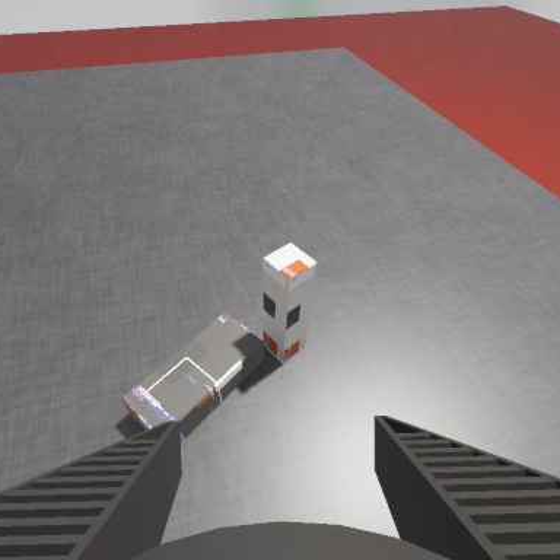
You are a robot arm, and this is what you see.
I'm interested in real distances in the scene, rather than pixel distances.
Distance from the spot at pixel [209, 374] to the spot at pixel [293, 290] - 8 cm
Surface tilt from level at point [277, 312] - 90 degrees
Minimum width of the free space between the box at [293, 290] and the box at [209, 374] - 1 cm
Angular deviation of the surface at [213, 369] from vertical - 90 degrees
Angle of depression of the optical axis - 46 degrees
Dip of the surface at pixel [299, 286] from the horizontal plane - 90 degrees
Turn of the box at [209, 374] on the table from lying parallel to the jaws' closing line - 49 degrees
